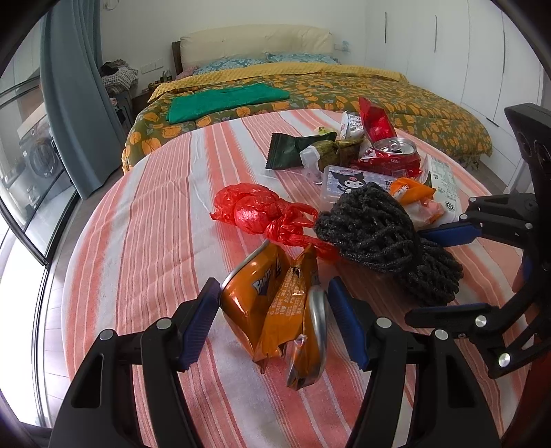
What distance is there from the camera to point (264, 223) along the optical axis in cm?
16.1

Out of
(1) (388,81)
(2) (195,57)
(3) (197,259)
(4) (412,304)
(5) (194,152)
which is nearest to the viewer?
(4) (412,304)

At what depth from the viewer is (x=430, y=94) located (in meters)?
0.887

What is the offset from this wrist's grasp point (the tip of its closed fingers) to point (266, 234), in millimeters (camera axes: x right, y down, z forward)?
(-6, -32, 30)

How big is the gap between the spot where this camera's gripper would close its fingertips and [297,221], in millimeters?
51

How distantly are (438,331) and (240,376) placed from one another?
11.6 centimetres

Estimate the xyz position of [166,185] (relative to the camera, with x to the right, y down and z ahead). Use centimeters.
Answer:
(-14.8, -6.1, 25.5)

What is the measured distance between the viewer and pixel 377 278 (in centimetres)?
15.5

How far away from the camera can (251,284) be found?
0.329ft

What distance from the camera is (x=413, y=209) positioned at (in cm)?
13.6

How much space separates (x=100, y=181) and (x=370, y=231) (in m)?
1.776

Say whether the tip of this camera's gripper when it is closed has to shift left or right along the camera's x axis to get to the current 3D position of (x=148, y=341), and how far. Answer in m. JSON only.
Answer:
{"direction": "left", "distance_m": 0.047}

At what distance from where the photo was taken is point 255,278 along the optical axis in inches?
4.03

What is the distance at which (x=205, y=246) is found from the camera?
0.606 ft

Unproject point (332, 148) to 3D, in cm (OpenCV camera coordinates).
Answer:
(6.4, -9.2, 21.8)

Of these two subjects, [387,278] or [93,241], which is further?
[93,241]

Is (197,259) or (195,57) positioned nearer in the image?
(197,259)

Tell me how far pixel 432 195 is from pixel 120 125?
6.866 feet

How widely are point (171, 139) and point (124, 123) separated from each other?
177.7 centimetres

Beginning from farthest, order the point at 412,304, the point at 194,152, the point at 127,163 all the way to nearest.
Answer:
the point at 127,163 > the point at 194,152 > the point at 412,304

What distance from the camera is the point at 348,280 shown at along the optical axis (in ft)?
0.511

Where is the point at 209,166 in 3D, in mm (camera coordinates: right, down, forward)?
(-94, -91, 281)

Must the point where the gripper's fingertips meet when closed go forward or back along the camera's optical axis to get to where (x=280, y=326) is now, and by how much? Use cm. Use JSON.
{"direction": "back", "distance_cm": 4.6}

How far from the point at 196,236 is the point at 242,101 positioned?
0.448 metres

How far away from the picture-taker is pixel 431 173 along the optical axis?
0.172 meters

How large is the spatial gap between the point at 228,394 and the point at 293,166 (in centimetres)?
24.5

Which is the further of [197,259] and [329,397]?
[197,259]
